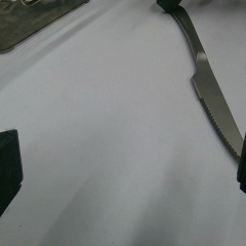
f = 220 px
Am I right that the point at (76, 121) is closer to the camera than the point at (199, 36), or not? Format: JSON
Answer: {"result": true}
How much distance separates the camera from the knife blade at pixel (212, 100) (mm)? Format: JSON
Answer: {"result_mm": 188}
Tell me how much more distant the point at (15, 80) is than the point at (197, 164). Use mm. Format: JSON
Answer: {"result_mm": 28}
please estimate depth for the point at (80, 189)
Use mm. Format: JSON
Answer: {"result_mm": 132}
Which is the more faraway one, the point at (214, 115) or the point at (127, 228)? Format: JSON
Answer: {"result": "point at (214, 115)"}
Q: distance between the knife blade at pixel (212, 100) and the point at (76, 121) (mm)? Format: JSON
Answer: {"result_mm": 112}
